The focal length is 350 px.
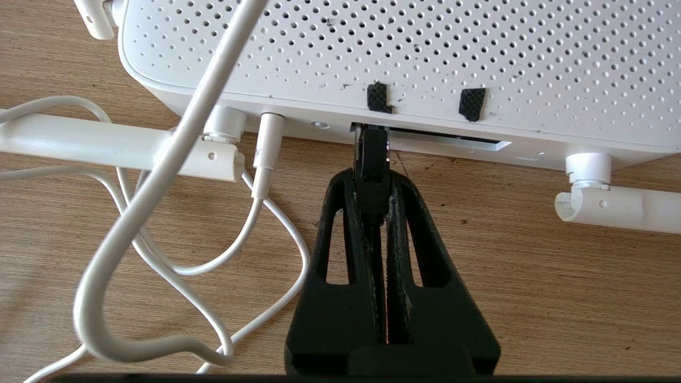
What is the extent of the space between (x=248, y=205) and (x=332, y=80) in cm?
7.2

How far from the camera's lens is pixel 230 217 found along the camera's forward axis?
0.163 meters

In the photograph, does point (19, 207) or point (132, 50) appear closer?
point (132, 50)

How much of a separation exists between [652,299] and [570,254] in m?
0.041

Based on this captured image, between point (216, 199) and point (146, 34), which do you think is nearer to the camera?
point (146, 34)

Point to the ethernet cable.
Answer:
(372, 154)

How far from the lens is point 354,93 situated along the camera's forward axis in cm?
12.7

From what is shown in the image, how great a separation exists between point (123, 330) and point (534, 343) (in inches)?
7.42

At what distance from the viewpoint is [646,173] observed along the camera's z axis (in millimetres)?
165

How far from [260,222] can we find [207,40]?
8.0 cm

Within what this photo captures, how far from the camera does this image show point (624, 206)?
133 millimetres

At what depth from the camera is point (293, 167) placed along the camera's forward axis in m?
0.167

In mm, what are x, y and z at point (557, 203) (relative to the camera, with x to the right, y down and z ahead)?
(94, 3, 148)

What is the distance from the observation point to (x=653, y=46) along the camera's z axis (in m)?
0.129

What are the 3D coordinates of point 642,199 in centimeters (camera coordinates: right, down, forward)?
(11.8, 0.1, 13.4)

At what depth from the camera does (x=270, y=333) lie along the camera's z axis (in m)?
0.156

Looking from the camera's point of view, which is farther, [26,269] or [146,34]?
[26,269]

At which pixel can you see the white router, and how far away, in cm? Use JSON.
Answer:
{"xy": [405, 53], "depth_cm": 12.8}

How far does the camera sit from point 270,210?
16.4cm
